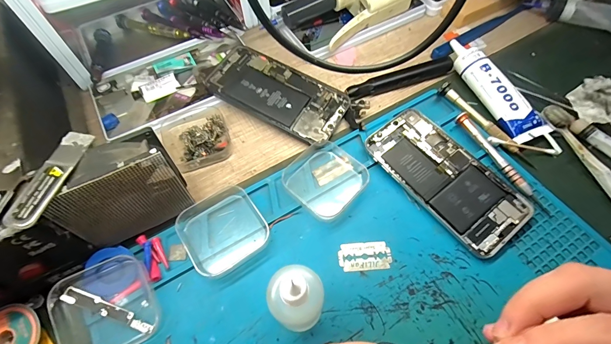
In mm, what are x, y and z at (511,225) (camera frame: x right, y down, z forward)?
(170, 44, 262)

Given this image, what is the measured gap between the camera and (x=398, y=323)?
23.3 cm

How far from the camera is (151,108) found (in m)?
0.34

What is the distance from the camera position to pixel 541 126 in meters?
0.31

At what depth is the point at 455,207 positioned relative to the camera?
10.63 inches

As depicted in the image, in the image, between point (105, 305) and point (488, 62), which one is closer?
point (105, 305)

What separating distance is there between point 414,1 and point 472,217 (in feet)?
0.99

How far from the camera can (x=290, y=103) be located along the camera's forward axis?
1.077 feet

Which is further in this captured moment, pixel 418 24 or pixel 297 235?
pixel 418 24

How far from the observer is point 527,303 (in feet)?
0.54

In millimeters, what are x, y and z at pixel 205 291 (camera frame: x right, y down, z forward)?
(-78, 92, 245)

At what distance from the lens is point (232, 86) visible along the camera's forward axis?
0.33 metres

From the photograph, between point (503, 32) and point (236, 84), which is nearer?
point (236, 84)

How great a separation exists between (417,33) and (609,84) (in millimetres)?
202

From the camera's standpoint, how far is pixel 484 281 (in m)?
0.25

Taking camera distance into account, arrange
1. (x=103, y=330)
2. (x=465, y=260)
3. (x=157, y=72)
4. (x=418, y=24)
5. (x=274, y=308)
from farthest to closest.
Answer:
1. (x=418, y=24)
2. (x=157, y=72)
3. (x=465, y=260)
4. (x=103, y=330)
5. (x=274, y=308)

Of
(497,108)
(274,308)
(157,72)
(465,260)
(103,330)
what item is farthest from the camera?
(157,72)

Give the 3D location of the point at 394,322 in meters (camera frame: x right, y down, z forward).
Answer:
(0.065, 0.111, 0.234)

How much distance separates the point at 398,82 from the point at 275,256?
0.730ft

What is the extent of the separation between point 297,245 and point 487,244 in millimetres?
154

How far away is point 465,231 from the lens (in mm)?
260

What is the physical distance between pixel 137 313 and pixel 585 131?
0.43 metres

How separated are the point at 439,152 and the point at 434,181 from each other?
0.103 feet
